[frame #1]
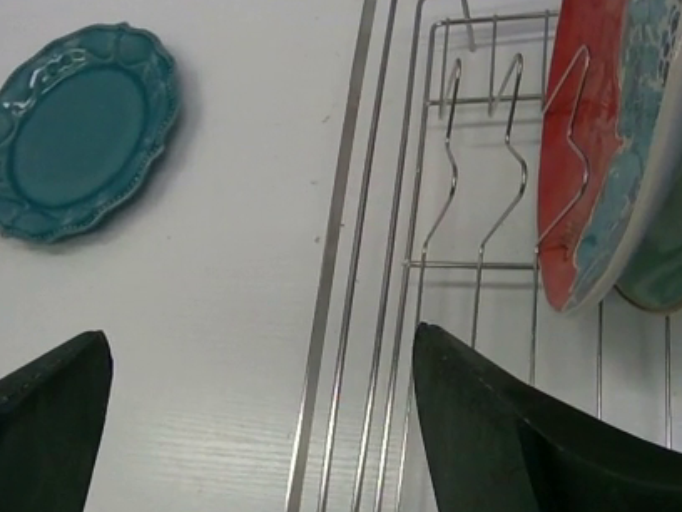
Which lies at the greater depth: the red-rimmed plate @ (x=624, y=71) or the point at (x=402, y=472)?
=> point at (x=402, y=472)
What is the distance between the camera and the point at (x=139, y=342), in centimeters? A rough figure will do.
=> 44
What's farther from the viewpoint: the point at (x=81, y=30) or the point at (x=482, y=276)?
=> point at (x=81, y=30)
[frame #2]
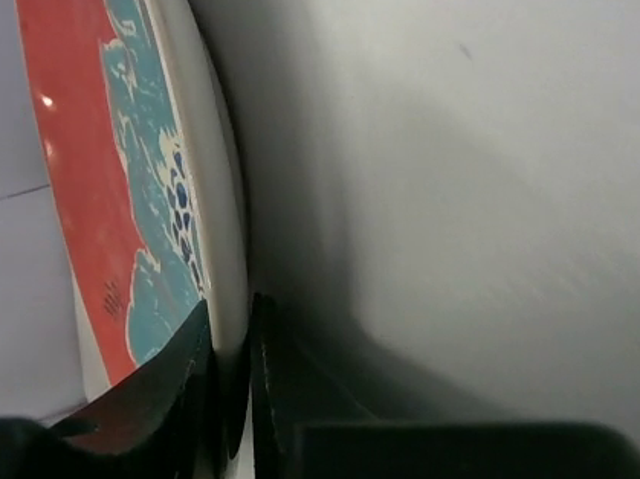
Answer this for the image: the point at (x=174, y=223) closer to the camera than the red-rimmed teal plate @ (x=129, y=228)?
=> Yes
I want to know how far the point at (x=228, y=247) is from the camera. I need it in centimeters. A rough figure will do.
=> 11
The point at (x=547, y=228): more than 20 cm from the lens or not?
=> No
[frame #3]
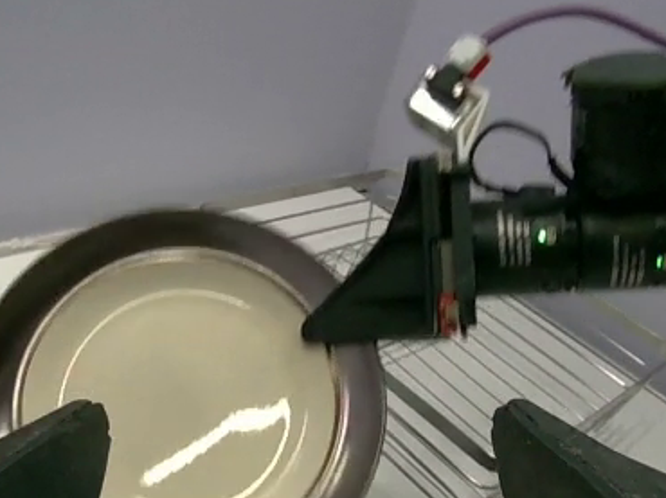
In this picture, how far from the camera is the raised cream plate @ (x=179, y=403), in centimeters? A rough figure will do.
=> 39
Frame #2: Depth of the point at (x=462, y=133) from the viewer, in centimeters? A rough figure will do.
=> 7
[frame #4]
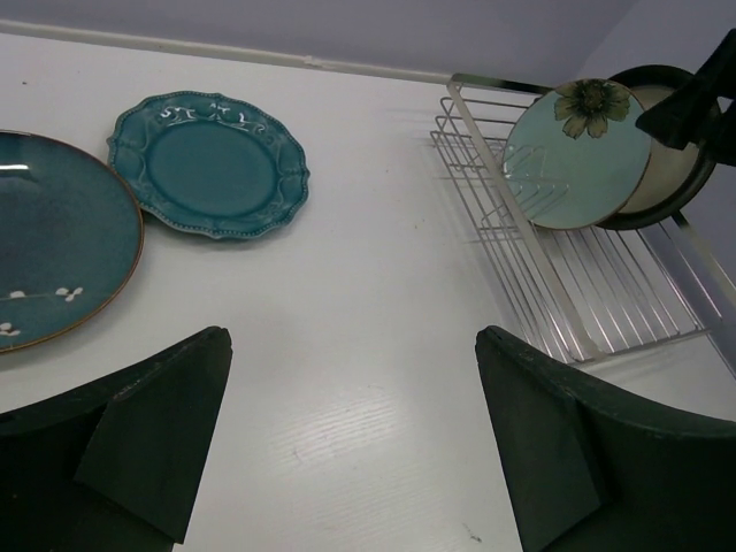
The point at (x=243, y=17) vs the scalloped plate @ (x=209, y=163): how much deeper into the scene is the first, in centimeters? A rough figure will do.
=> 11
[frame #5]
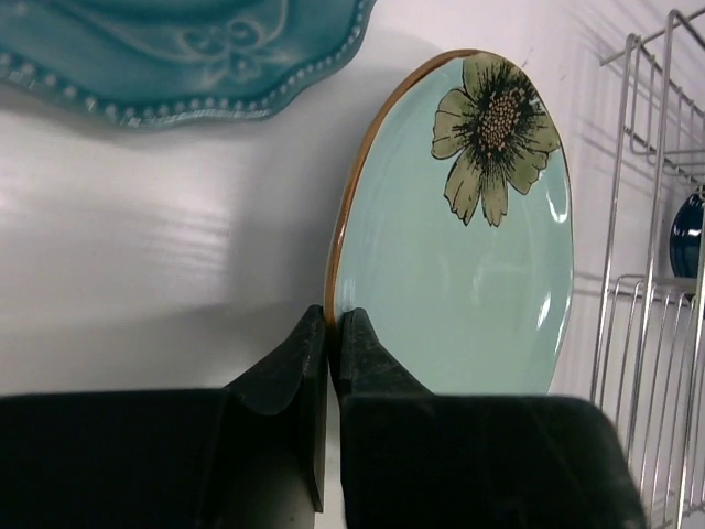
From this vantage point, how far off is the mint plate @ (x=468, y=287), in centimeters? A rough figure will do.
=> 21
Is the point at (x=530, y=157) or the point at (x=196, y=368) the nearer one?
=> point at (x=196, y=368)
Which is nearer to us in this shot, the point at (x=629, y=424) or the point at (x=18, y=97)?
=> point at (x=18, y=97)
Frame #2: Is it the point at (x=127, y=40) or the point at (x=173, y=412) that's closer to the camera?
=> point at (x=173, y=412)
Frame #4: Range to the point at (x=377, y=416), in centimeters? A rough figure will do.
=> 42
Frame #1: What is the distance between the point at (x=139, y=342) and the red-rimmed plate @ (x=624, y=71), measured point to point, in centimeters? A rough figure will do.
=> 33
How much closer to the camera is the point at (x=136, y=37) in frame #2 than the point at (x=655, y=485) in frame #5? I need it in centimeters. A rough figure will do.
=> 24
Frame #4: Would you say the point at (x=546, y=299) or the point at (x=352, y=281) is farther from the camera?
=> point at (x=546, y=299)
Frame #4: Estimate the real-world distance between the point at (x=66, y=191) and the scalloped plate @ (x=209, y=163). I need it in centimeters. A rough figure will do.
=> 14
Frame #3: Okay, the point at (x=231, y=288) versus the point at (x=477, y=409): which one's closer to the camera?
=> point at (x=231, y=288)
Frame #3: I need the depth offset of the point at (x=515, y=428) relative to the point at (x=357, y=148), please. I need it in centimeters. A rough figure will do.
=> -98
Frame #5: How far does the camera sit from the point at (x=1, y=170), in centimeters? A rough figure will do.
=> 12
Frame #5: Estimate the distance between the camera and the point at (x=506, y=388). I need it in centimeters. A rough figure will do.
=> 23
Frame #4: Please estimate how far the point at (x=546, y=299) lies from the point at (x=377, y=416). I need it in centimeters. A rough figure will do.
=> 30
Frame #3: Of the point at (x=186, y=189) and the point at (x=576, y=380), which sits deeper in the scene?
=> point at (x=186, y=189)
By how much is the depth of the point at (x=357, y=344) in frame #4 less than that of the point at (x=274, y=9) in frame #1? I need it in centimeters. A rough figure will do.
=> 7
